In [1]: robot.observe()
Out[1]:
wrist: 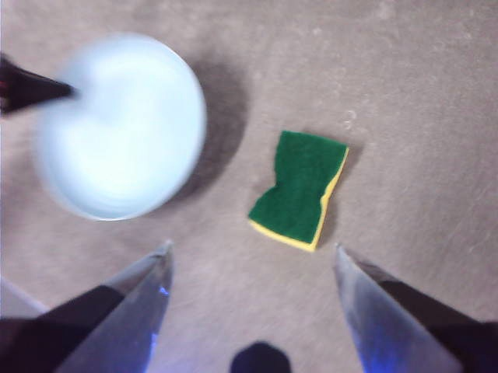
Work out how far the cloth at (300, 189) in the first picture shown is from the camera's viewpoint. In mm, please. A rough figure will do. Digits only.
320
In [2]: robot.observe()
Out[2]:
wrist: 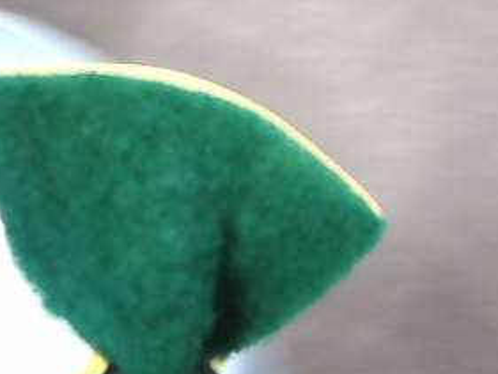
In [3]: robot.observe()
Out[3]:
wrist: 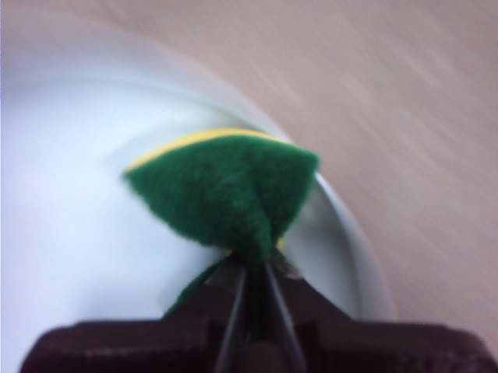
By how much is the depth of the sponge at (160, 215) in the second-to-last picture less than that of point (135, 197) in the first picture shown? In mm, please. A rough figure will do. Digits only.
278
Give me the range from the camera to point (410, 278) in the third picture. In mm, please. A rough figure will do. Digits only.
289
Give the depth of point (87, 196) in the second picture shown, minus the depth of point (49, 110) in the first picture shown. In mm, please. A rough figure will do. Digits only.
-275
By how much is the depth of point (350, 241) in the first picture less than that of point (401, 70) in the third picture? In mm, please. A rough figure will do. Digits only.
64
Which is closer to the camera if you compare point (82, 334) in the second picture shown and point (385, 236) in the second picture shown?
point (82, 334) in the second picture shown
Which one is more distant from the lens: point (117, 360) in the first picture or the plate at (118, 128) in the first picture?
plate at (118, 128) in the first picture
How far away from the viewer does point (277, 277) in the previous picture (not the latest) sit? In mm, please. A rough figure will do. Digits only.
125
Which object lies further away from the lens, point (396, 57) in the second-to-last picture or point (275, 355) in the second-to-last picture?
point (396, 57) in the second-to-last picture
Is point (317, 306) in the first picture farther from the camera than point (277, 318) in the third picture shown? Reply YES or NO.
YES
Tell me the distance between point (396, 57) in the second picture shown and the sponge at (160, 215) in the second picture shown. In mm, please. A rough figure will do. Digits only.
258
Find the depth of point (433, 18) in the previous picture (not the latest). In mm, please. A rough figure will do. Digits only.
364
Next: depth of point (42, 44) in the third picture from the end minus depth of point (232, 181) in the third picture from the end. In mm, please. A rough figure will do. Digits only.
213
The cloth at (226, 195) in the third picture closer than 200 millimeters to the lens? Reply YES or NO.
YES
